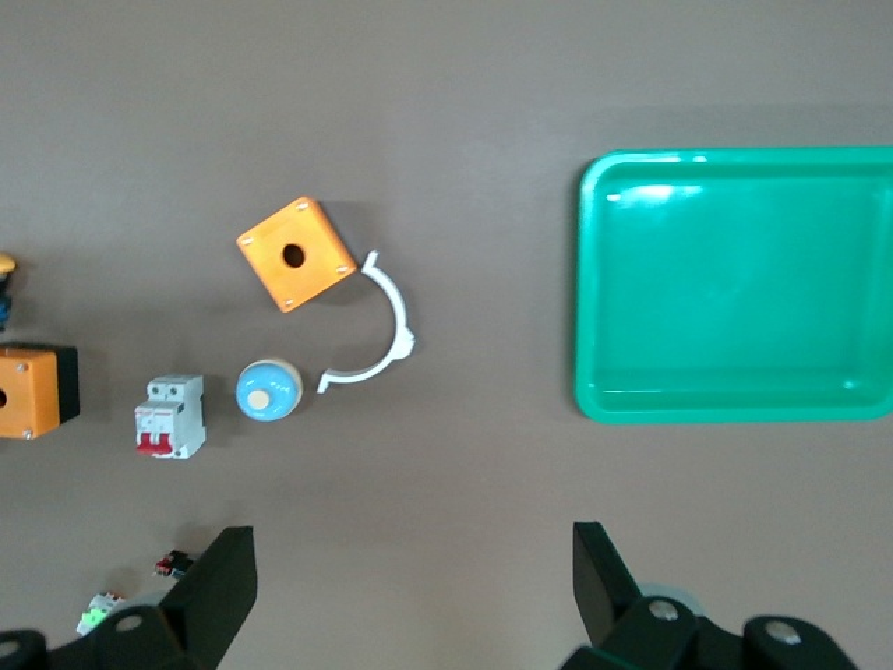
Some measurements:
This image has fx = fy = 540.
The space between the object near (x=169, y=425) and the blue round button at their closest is 4.5 centimeters.
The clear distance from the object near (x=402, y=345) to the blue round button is 1.3 centimeters.
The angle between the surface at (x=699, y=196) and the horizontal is 2°.
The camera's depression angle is 79°.
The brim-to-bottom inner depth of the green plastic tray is 2.8 centimeters.
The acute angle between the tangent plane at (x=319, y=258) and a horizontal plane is 4°.
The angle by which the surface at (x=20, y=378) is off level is 3°.
